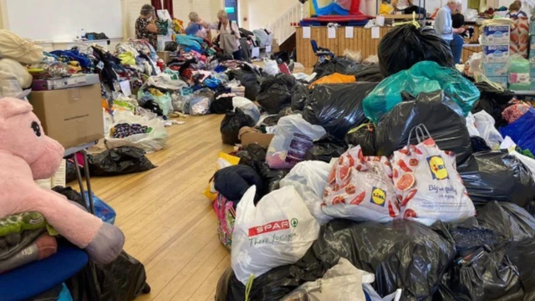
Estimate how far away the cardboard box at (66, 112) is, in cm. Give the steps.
Edges: (28, 101), (101, 101)
True size ≈ 33.5 cm
Size in pixels = 101 − 28 = 73 px
Focal length ≈ 540 px
Distance from the camera = focal length × true size ÷ size in pixels = 540 × 33.5 ÷ 73 = 247.8 cm
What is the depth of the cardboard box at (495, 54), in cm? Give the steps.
Edges: (482, 53), (509, 53)
True size ≈ 27.2 cm
Size in pixels = 509 − 482 = 27 px
Distance from the camera = focal length × true size ÷ size in pixels = 540 × 27.2 ÷ 27 = 544.0 cm
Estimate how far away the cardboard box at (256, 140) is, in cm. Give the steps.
Edges: (240, 138), (271, 140)
True size ≈ 25.5 cm
Size in pixels = √((271 − 240)² + (140 − 138)²) = 31 px
Distance from the camera = focal length × true size ÷ size in pixels = 540 × 25.5 ÷ 31 = 444.2 cm
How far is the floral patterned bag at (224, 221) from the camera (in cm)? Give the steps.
Edges: (218, 193), (229, 250)
True size ≈ 30.7 cm
Size in pixels = √((229 − 218)² + (250 − 193)²) = 58 px
Distance from the camera = focal length × true size ÷ size in pixels = 540 × 30.7 ÷ 58 = 285.8 cm
